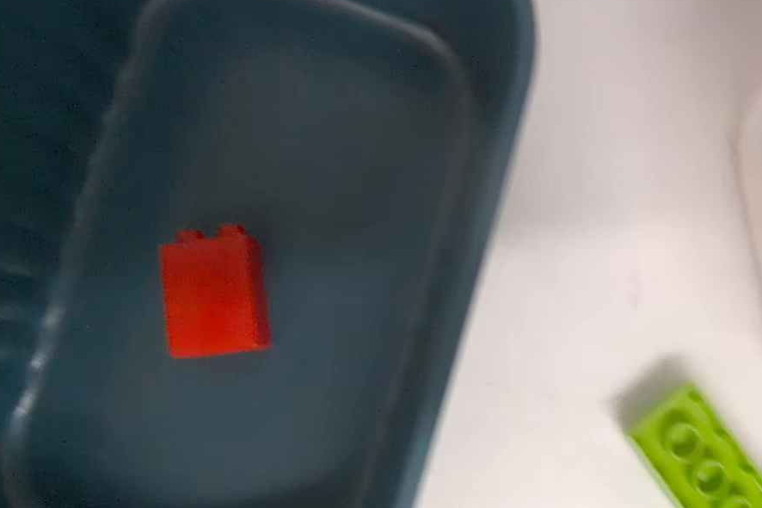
<question>Looking at this photo's reflection in a mirror, which side of the picture is the lime-green oblong plastic brick located at <698, 462> on, left or right?</question>
<answer>left</answer>
<question>To close the gap between the lime-green oblong plastic brick located at <698, 462> and the red lego located at <211, 269> by moving only the red lego located at <211, 269>, which way should the arm slide it in the image, right or left?</question>
<answer>right</answer>
<question>After the wrist spins the camera 180 degrees about its viewing axis, where does the red lego located at <211, 269> appear, left or right?</question>
<answer>right</answer>
